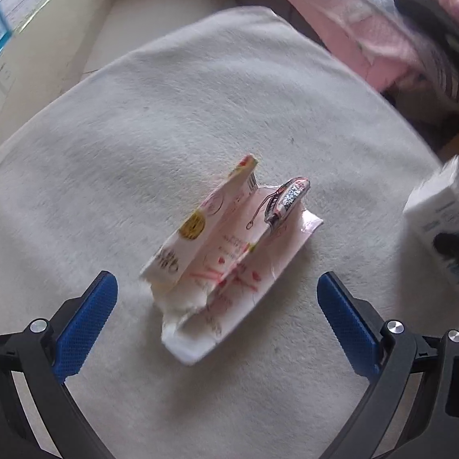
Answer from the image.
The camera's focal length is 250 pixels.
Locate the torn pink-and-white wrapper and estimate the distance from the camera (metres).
column 229, row 257, 0.11 m
